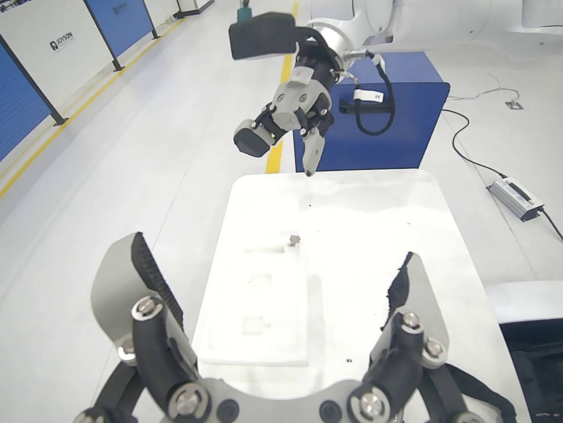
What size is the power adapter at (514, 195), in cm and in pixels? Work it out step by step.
True span: about 28.2 cm
Edges: (497, 180), (537, 216)
Span in the image = sqrt((537 - 497)^2 + (216 - 180)^2) = 54 px
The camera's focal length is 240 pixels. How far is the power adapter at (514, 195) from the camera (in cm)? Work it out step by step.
Distance from the camera = focal length * true span / span in the image = 240 * 28.2 / 54 = 125.3 cm
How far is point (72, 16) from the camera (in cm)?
249.3
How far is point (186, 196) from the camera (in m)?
1.619
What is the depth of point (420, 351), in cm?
7.6
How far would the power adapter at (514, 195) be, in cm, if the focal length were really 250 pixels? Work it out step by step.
Distance from the camera = focal length * true span / span in the image = 250 * 28.2 / 54 = 130.6 cm
